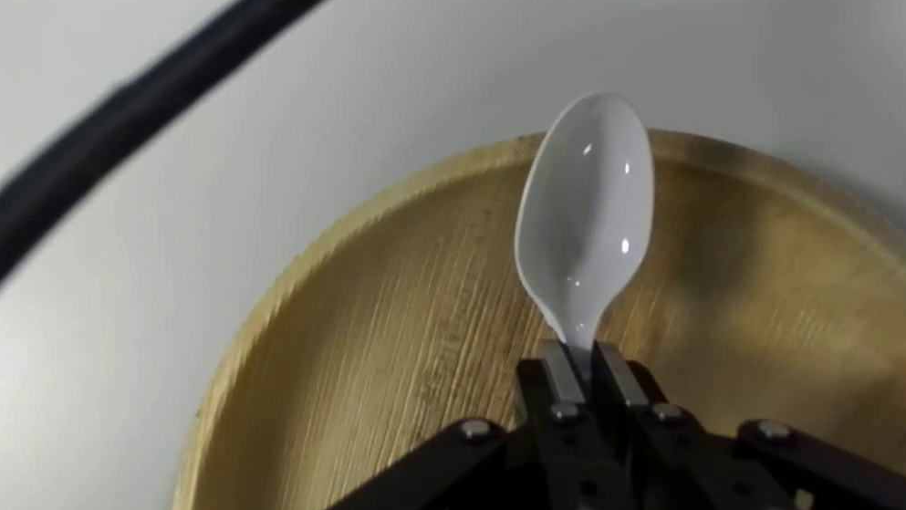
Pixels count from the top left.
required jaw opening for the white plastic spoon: 1.4 inches.
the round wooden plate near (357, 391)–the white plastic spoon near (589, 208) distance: 3.8 inches.
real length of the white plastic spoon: 2.4 inches.
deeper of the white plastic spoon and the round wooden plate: The round wooden plate.
